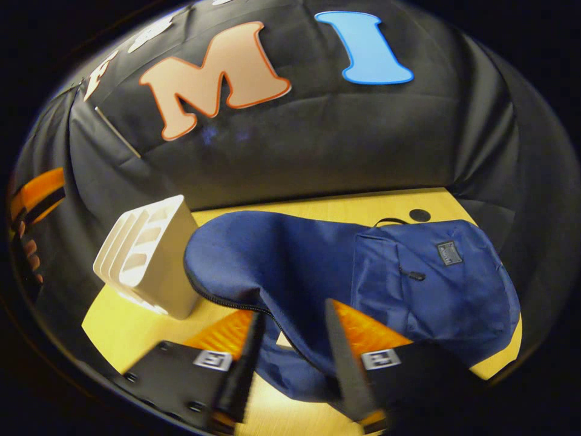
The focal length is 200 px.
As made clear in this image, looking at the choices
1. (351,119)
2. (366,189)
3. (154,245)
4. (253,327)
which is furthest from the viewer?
(366,189)

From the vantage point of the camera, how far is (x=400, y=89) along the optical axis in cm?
28.0

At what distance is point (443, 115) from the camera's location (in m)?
0.287

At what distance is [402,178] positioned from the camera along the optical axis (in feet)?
1.418

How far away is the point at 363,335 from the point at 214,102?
1.742 ft

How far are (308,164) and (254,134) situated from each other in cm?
15.9

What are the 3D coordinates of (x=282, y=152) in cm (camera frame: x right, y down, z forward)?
(-2.0, -18.4, 45.3)

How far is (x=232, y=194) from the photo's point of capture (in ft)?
1.812

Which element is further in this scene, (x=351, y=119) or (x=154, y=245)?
(x=351, y=119)

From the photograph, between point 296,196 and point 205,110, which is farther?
point 296,196

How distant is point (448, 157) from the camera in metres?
0.357

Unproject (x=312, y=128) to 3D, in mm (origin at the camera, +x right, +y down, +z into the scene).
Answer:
(48, -229, 392)

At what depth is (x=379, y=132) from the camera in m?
0.367

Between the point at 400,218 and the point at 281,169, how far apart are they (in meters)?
0.325

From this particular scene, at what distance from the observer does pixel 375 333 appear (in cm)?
8.0

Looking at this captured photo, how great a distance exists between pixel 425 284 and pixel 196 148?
1.922ft

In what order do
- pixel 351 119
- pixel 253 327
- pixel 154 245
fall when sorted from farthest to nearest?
pixel 351 119
pixel 154 245
pixel 253 327

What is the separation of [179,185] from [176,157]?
110mm

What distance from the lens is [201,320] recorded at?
308 millimetres

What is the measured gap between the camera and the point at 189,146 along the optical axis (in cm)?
43.9

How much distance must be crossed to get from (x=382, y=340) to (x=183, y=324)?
15.59 inches

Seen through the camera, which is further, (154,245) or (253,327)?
(154,245)

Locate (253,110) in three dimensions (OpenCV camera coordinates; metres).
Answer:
(-0.088, -0.283, 0.380)
